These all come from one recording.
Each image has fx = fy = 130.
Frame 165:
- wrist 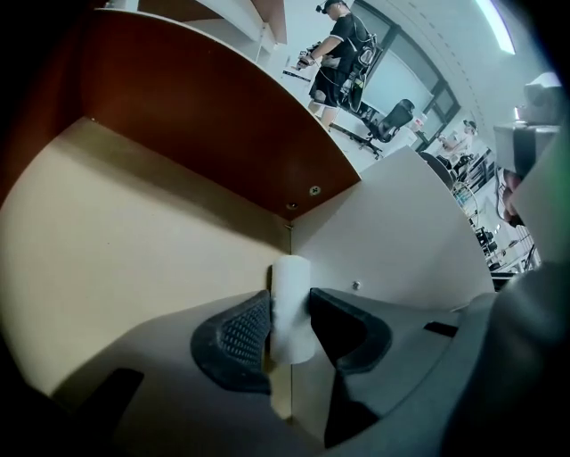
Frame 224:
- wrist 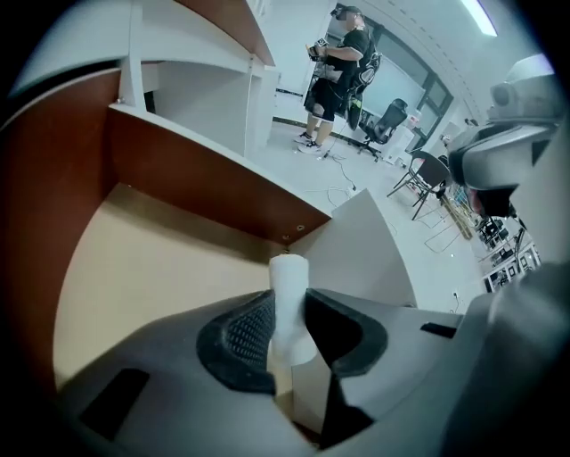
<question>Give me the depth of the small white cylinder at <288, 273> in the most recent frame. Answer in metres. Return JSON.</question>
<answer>{"value_m": 0.107}</answer>
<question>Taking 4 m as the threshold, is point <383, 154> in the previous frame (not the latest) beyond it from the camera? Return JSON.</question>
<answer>{"value": false}</answer>
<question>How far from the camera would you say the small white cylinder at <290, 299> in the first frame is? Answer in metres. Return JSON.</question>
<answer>{"value_m": 0.106}</answer>
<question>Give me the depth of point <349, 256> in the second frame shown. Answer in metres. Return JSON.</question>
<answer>{"value_m": 0.134}</answer>
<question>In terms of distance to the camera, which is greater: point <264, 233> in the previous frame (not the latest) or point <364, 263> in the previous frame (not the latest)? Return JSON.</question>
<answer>{"value": "point <264, 233> in the previous frame (not the latest)"}</answer>
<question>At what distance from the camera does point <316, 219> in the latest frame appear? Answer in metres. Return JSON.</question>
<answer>{"value_m": 0.180}</answer>
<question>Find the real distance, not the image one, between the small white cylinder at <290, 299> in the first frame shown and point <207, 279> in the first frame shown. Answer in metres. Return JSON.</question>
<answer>{"value_m": 0.070}</answer>
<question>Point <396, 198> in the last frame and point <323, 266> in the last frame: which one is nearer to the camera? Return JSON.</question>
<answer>{"value": "point <323, 266> in the last frame"}</answer>
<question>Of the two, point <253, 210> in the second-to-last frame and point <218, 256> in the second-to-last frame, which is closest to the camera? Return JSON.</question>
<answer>{"value": "point <218, 256> in the second-to-last frame"}</answer>
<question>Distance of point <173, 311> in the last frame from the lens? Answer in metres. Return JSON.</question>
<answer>{"value_m": 0.101}</answer>
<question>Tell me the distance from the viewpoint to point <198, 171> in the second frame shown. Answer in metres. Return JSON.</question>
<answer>{"value_m": 0.115}</answer>
